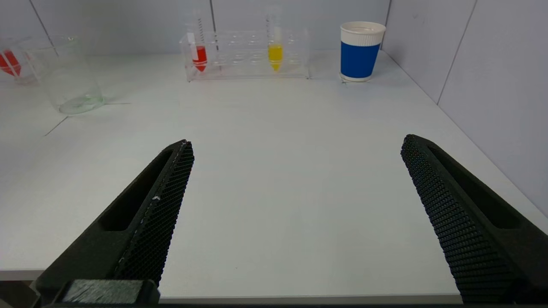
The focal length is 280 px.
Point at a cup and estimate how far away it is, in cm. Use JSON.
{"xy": [362, 33], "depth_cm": 45.9}
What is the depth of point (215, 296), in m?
0.21
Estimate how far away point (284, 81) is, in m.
0.54
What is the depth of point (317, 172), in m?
0.33
